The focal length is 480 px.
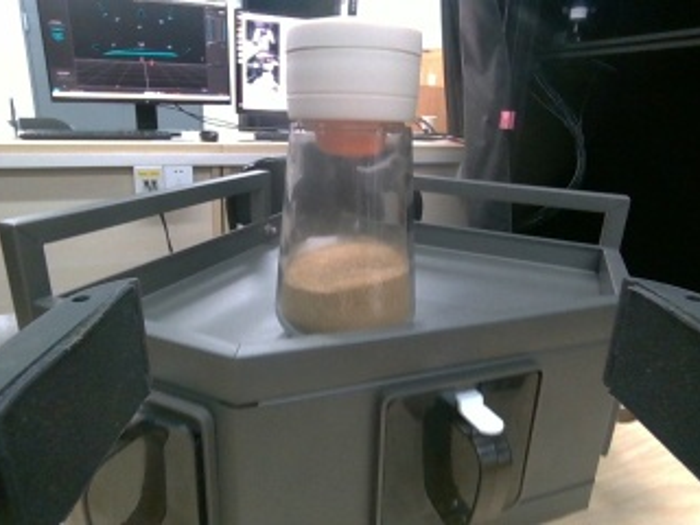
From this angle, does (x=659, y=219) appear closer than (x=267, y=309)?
No

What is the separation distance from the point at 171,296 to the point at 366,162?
0.147 meters

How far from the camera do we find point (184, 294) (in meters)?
0.273

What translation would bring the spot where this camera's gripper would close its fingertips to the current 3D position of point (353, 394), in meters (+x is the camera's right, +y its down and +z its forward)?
(-0.003, 0.046, 0.079)

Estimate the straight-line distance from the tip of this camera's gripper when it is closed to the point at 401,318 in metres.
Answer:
0.109

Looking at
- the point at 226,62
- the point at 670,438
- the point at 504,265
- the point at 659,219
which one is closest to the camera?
the point at 670,438

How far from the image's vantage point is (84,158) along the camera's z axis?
1.329 meters

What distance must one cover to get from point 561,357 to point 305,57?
0.586 feet

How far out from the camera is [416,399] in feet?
0.667

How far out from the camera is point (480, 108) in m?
1.540

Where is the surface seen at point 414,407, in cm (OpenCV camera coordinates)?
(2.7, 6.2, 20.5)

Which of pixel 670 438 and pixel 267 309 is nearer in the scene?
pixel 670 438

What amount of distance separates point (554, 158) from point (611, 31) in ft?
1.224

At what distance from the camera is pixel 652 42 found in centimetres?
118.8

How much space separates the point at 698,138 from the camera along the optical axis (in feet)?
4.066

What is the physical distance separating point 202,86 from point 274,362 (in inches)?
70.11

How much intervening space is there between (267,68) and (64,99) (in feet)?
2.329

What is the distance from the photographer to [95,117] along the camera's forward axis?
79.96 inches

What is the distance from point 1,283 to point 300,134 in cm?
152.8

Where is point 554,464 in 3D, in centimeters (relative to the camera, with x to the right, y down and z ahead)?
(10.8, 10.7, 25.5)

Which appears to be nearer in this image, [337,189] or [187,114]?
[337,189]

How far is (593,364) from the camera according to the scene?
0.243m

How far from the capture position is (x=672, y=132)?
1.293 m

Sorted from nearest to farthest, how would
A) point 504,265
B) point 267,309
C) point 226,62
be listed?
1. point 267,309
2. point 504,265
3. point 226,62

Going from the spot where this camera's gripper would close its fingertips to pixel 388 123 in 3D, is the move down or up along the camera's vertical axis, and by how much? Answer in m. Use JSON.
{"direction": "up", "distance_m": 0.063}

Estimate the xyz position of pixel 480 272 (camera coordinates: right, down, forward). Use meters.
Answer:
(0.090, 0.007, 0.334)

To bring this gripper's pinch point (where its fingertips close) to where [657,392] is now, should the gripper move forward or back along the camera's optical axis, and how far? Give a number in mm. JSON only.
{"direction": "back", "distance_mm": 28}
